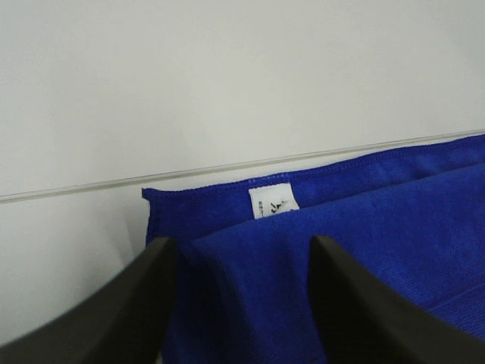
Input: How far is it from the small white tag @ (271,202) over to point (225,102)?
A) 152 mm B) 75 mm C) 37 mm D) 18 mm
Output: B) 75 mm
Input: Out of the small white tag @ (271,202) and point (195,85), which is closer in?
A) point (195,85) B) the small white tag @ (271,202)
Output: B) the small white tag @ (271,202)
Input: how about point (225,102), is it farther than 460 mm from the camera
A) Yes B) No
Output: B) No
Input: Identify whichever of point (197,130) and point (111,201) lies farther from the camera.
A) point (197,130) B) point (111,201)
Output: A) point (197,130)
Input: Taking 500 mm as the threshold, is point (419,117) beyond it from the camera?
A) No B) Yes
Output: A) No
Input: closest to cam between point (315,65) and point (14,33)?
A) point (315,65) B) point (14,33)
Output: B) point (14,33)
